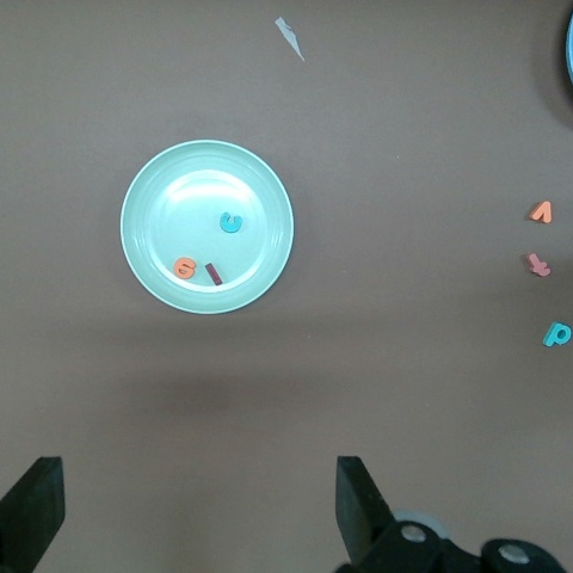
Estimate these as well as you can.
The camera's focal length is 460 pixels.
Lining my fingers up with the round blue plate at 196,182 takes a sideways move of 0.030 metres left.
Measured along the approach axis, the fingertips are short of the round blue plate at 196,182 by 0.389 metres.
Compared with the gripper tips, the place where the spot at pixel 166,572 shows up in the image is lower.
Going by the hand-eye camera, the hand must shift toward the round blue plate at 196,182 up.
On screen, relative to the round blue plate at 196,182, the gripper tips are lower.
